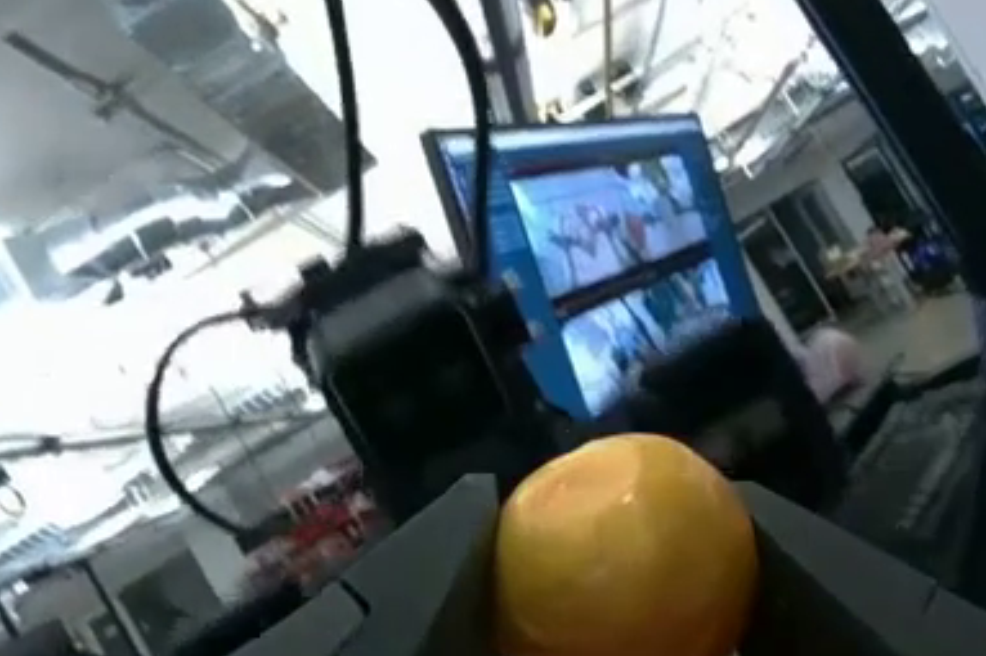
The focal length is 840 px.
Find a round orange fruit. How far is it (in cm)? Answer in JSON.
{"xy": [626, 572], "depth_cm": 8.5}
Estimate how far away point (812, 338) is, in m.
1.240
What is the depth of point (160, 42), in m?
3.076
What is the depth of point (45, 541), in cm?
458.3
